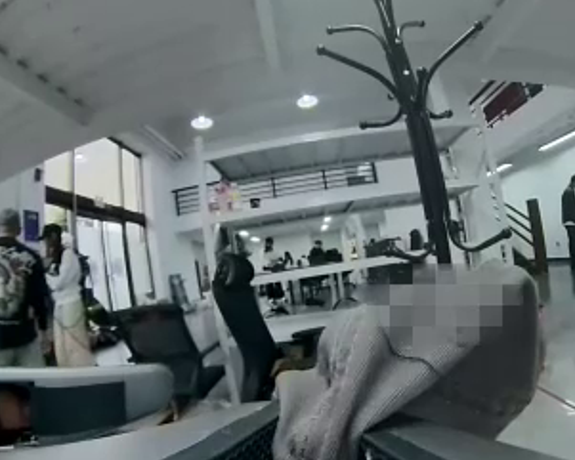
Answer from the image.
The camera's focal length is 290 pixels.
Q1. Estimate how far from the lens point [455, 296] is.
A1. Point [455, 296] sits 0.3 feet from the camera.

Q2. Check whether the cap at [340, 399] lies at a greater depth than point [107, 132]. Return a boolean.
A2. false

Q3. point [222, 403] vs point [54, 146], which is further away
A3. Comparing point [54, 146] and point [222, 403], the more distant object is point [54, 146].

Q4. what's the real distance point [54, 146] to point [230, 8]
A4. Point [54, 146] and point [230, 8] are 7.3 feet apart.

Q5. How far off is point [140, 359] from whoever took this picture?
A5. The distance from the camera to point [140, 359] is 5.1 feet.

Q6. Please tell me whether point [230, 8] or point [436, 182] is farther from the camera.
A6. Of the two, point [230, 8] and point [436, 182], the farther is point [230, 8].

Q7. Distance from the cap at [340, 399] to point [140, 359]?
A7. The Euclidean distance from point [140, 359] to the cap at [340, 399] measures 6.1 feet.

